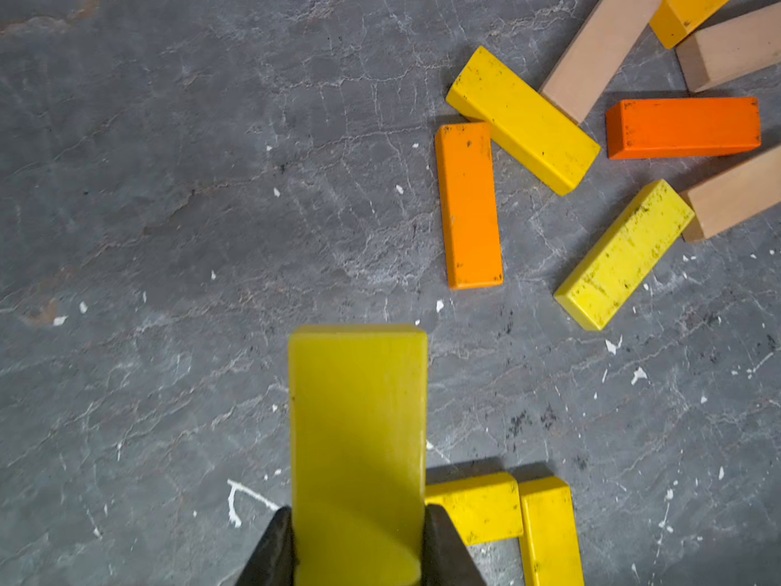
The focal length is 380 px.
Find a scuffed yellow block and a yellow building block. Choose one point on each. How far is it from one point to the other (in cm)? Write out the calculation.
Scuffed yellow block: at (548, 543), depth ≈ 21.2 cm
Yellow building block: at (357, 370), depth ≈ 7.5 cm
Gap in the image plane ≈ 15.1 cm
Depth gap = 21.2 − 7.5 = 13.7 cm
Total distance = √(gap in the image plane² + depth gap²) = √(15.1² + 13.7²) = 20.4 cm
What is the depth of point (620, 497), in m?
0.231
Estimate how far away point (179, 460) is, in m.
0.213
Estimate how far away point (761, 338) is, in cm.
24.0
